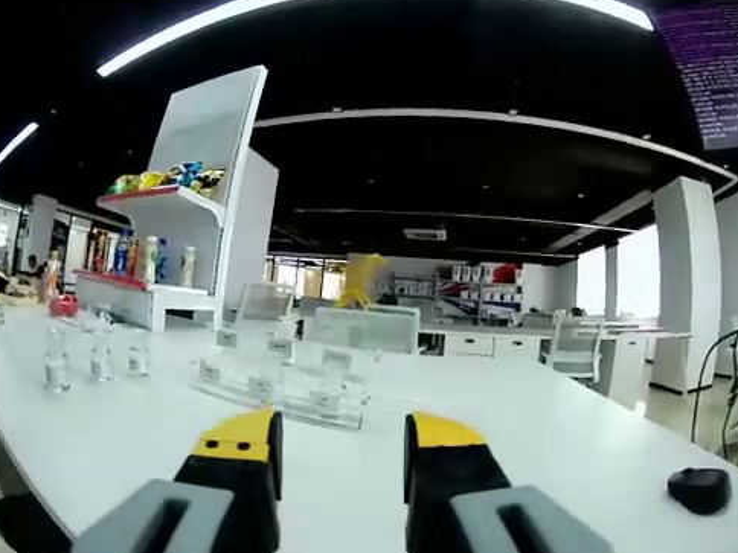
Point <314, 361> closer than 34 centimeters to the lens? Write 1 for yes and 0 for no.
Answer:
0
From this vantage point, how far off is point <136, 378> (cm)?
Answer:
47.2
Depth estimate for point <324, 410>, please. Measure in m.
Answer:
0.467
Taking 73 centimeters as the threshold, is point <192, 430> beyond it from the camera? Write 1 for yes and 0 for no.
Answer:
0
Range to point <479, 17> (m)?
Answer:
1.708
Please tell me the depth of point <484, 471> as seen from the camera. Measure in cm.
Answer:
6.8
